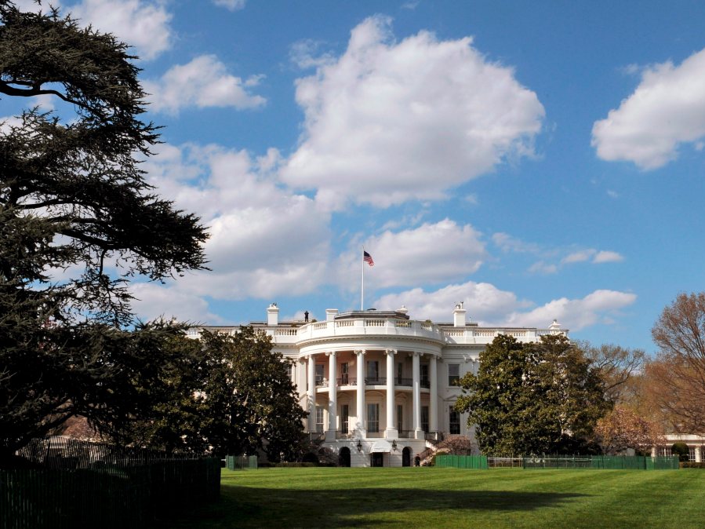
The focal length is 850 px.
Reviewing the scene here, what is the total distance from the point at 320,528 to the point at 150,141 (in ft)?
35.2

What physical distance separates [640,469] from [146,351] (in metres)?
40.0

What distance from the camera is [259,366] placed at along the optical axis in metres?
55.2

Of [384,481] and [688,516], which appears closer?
[688,516]

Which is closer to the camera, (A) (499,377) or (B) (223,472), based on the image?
(B) (223,472)

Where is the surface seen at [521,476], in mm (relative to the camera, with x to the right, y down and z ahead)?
(7861, 9890, 39624)

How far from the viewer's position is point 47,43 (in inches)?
792

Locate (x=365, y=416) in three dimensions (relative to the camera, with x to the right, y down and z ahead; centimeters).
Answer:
(98, 1183, 6643)

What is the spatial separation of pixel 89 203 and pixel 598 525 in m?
14.7

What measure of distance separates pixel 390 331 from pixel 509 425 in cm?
1397

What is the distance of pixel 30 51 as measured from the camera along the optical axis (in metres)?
19.9

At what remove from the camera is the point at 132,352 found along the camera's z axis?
19.6 meters

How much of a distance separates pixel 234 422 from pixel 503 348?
61.3 feet

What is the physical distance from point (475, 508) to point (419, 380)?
43677 mm

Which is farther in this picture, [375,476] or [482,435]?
[482,435]

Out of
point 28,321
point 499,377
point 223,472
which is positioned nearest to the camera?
point 28,321

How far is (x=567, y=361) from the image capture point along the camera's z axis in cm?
5667

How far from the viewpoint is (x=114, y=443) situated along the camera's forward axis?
2484cm

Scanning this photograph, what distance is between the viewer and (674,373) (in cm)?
5770

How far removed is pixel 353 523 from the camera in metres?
20.1

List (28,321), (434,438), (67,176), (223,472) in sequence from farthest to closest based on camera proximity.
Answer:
(434,438) → (223,472) → (67,176) → (28,321)

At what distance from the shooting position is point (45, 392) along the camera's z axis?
59.1 feet

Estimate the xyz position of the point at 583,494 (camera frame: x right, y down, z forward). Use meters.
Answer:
(7.79, 7.75, 28.70)
